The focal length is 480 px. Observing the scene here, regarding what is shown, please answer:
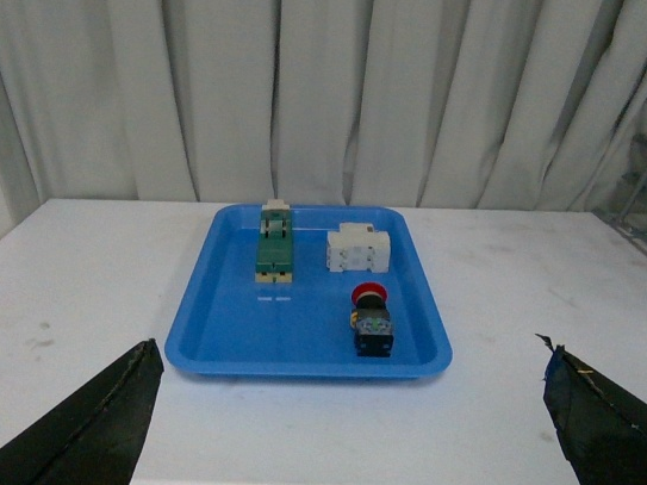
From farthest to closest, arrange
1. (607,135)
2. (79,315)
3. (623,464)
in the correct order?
(607,135), (79,315), (623,464)

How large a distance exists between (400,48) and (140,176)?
1.386ft

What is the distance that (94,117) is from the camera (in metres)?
0.667

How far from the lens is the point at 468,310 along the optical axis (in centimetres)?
54.6

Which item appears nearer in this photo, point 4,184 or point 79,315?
point 79,315

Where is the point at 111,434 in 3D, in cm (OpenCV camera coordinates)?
(-3.6, 3.2, 7.8)

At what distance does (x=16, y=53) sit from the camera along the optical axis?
615 millimetres

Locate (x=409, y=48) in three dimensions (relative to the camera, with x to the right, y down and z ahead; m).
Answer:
(0.110, -0.249, 0.615)

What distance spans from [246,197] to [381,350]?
0.374 m

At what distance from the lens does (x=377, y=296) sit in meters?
0.506

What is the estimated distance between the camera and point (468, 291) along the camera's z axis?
0.578m

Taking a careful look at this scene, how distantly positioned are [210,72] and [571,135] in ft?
1.680

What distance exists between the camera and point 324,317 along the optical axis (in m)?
0.521

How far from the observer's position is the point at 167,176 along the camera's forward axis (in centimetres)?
72.0

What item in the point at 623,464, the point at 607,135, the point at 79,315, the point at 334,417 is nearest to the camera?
the point at 623,464

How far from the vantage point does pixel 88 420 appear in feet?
0.237

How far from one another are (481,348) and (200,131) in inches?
18.47

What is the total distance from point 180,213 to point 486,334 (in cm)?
46.5

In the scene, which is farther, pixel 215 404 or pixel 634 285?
pixel 634 285

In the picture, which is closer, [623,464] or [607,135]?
[623,464]

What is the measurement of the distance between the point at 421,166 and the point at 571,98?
0.222m

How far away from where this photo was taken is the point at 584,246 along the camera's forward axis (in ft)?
2.247

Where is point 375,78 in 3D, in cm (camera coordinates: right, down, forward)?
(6.9, -21.8, 63.5)
